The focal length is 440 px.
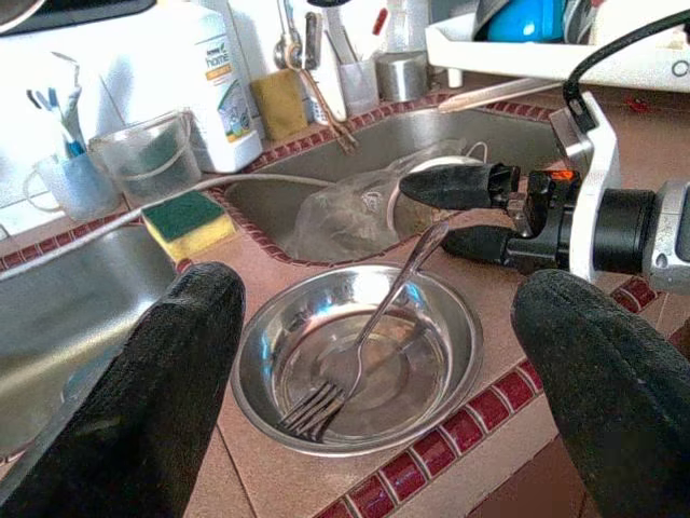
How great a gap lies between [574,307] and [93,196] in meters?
0.587

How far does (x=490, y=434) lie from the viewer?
0.226 m

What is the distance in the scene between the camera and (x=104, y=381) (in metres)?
0.061

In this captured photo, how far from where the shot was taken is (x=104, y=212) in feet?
1.808

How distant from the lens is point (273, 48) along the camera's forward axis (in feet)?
2.109

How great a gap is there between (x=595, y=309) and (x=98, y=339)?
630 mm

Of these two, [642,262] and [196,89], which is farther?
[196,89]

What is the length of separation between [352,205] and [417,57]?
274 millimetres

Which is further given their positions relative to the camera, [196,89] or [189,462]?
[196,89]

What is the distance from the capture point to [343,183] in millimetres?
642

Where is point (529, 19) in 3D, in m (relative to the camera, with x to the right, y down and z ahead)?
(0.266, -0.348, 0.636)

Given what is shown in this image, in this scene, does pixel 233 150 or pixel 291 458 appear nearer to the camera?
pixel 291 458

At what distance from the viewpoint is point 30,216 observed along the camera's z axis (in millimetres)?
564

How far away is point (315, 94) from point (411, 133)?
0.563 ft

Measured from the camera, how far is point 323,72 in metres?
0.637

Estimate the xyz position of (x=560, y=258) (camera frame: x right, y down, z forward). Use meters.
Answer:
(0.121, 0.001, 0.248)

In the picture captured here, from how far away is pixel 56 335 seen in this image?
55.4cm

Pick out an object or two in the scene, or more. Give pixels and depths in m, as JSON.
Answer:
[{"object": "steel fork", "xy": [347, 367], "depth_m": 0.268}]
